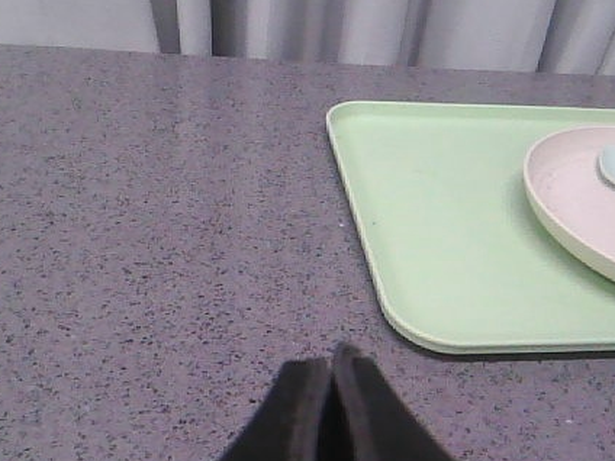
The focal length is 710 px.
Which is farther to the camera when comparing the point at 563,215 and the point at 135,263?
the point at 563,215

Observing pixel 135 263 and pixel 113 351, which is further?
pixel 135 263

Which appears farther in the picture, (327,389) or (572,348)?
(572,348)

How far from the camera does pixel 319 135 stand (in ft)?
1.73

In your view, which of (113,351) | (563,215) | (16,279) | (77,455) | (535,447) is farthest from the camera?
(563,215)

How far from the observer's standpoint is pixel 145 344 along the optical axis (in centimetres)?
33.9

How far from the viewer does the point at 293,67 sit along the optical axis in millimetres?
628

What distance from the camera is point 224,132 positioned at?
518mm

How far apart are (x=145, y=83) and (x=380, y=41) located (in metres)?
0.22

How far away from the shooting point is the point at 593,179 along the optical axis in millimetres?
499

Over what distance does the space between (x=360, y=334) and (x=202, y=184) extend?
160 mm

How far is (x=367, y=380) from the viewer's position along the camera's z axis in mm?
107

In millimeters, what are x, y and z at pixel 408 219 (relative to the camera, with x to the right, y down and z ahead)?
(63, -7, 445)

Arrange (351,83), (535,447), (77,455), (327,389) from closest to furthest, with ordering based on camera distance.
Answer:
(327,389)
(77,455)
(535,447)
(351,83)

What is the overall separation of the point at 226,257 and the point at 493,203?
18.6cm

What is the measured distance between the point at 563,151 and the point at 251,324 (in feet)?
0.91

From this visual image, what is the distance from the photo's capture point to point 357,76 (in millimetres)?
626

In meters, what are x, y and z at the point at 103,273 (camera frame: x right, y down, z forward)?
(-0.107, 0.023, 0.379)

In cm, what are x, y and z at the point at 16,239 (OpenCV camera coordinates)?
(-15.9, 0.5, 39.5)

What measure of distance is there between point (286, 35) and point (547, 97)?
24.0 cm

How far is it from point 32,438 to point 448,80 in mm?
477

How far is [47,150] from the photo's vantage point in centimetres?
47.3

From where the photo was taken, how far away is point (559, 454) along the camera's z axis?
0.31 metres
